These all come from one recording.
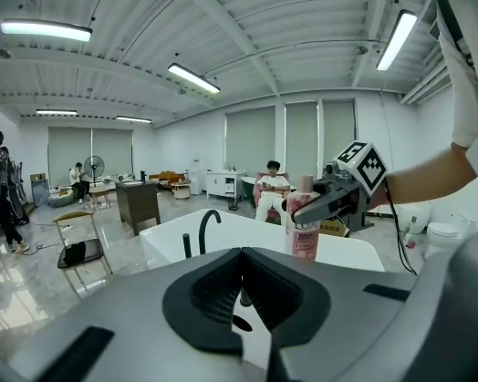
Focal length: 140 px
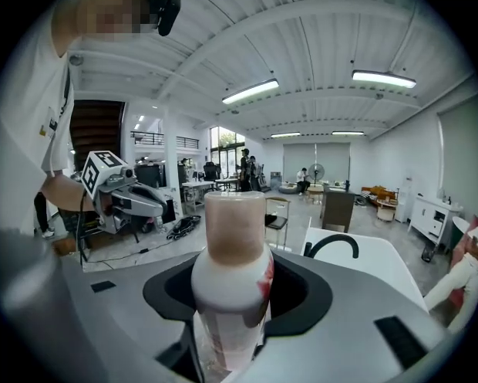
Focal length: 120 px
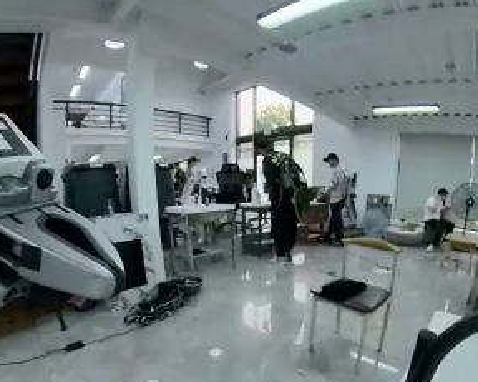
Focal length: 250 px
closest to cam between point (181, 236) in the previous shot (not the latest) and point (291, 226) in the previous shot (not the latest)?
point (181, 236) in the previous shot (not the latest)
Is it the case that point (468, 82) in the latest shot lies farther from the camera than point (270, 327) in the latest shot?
yes
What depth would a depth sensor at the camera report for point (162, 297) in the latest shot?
approximately 2.00 metres
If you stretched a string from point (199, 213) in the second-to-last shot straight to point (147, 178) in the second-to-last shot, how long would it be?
approximately 1.50 metres
